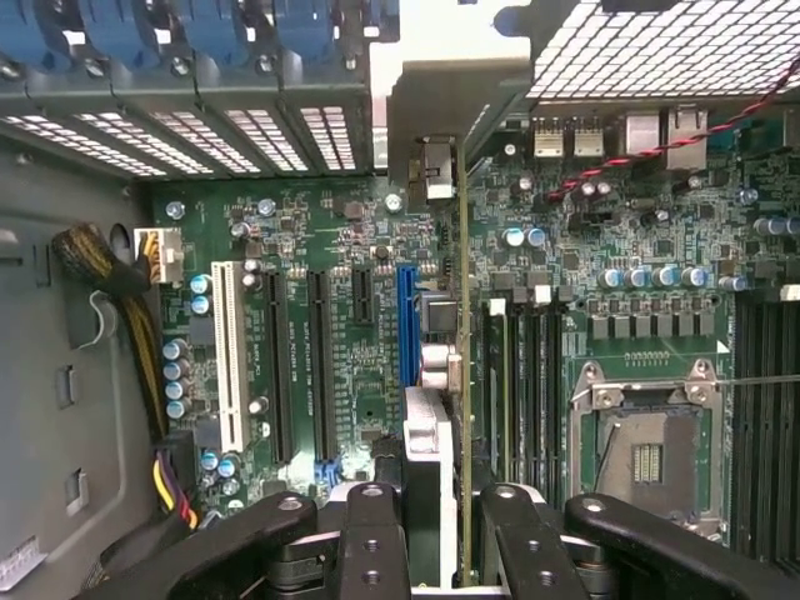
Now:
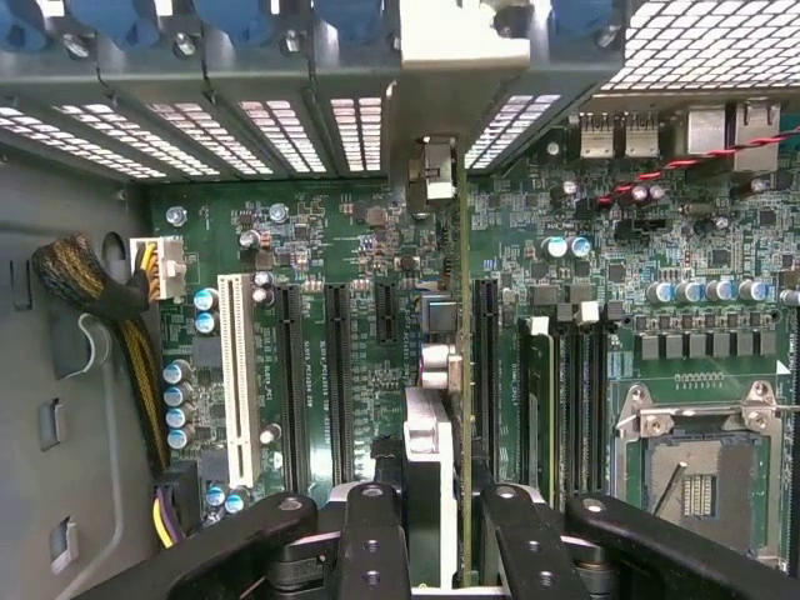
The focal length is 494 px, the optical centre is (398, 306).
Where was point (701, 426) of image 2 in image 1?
[649, 400]
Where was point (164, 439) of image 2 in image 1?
[163, 409]
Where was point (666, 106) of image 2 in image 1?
[608, 112]
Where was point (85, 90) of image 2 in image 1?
[101, 102]
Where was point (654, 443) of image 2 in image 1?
[605, 414]
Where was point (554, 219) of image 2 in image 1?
[513, 212]
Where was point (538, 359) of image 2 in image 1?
[496, 336]
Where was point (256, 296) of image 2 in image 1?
[246, 281]
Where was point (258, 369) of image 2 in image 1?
[247, 347]
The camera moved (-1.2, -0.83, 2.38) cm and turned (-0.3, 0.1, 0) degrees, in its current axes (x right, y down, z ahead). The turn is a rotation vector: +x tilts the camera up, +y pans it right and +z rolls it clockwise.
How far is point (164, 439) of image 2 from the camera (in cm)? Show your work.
Match in image 1: (163, 409)
Lens distortion: small
With the camera's turn undone = (163, 409) rotated by (0.3, -0.1, 0) degrees = (162, 406)
Shift in y = 406 - 439 = -33 px
Pixels from centre = 406 - 306 = 100 px
Depth = (focal length * move down - pixels from centre * move ahead) / shift = (494 * (-0.83) - 100 * 2.38) / (-33) = (-410.02 - 238) / (-33) = -648.02 / (-33) = 19.6 cm
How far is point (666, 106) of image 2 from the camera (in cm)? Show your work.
Match in image 1: (608, 112)
Lens distortion: small
With the camera's turn undone = (608, 112) rotated by (0.3, -0.1, 0) degrees = (607, 109)
Shift in x = 607 - 666 = -59 px
Pixels from centre = 607 - 398 = 209 px
Depth = (focal length * move right - pixels from centre * move ahead) / shift = (494 * (-1.2) - 209 * 2.38) / (-59) = (-592.8 - 497.42) / (-59) = -1090.22 / (-59) = 18.5 cm
